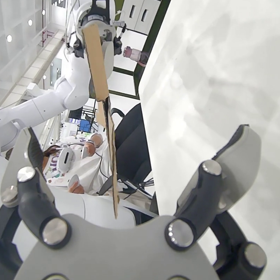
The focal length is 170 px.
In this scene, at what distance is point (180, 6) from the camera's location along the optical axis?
0.400 meters

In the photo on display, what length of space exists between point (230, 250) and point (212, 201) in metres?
0.027

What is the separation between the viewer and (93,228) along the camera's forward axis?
0.207ft

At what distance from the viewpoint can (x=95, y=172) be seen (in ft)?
3.372

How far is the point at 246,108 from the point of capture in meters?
0.221

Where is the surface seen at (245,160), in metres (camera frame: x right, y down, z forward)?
(0.049, 0.009, 0.080)

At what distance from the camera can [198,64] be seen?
0.324 m

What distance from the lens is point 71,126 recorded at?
5531 mm

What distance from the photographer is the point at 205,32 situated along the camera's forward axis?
0.304 metres

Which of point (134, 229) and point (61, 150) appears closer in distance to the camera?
point (134, 229)

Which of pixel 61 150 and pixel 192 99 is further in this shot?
pixel 61 150

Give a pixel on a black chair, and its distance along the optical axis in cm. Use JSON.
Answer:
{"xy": [132, 135], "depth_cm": 87.2}

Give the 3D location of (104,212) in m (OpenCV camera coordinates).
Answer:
(-0.110, 0.223, 0.536)

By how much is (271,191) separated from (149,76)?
0.499 meters

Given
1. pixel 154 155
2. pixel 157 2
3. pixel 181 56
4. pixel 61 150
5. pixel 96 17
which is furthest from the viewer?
pixel 157 2

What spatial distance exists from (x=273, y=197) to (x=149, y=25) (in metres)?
1.579

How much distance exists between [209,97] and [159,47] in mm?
321

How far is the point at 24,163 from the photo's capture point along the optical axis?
85 millimetres
